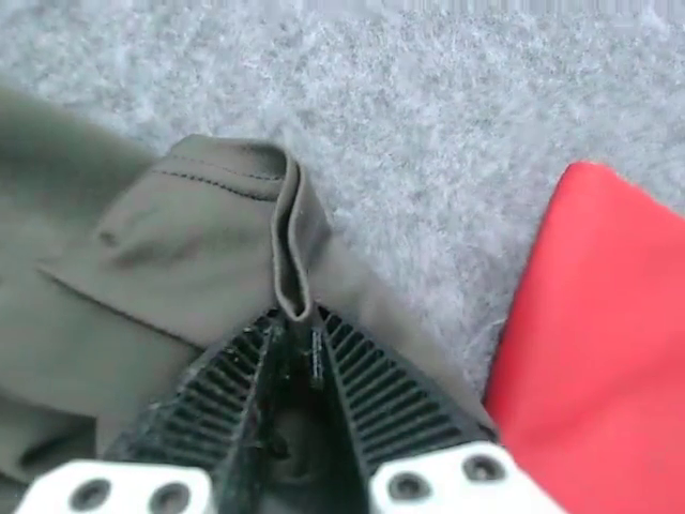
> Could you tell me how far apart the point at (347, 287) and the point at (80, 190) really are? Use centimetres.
roughly 7.8 cm
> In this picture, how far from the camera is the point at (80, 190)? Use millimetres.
roughly 131 mm
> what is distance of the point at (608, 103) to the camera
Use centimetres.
roughly 20.8 cm
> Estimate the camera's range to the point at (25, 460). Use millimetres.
roughly 115 mm
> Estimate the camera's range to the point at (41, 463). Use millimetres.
roughly 116 mm
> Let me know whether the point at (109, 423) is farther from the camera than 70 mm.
yes
